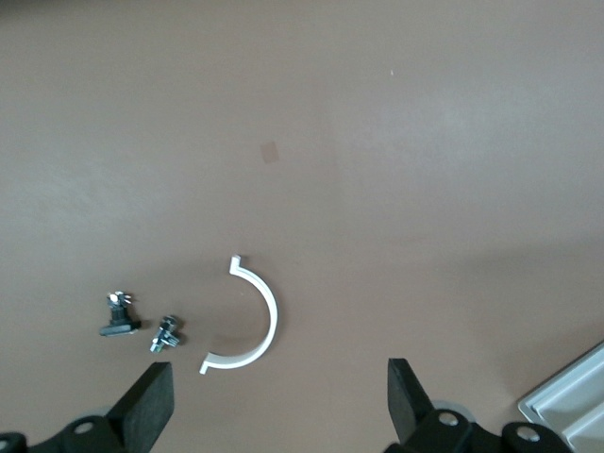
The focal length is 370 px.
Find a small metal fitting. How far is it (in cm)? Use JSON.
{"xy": [164, 337], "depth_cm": 57.5}
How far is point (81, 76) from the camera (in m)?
0.55
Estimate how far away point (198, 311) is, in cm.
58.1
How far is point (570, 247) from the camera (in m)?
0.56
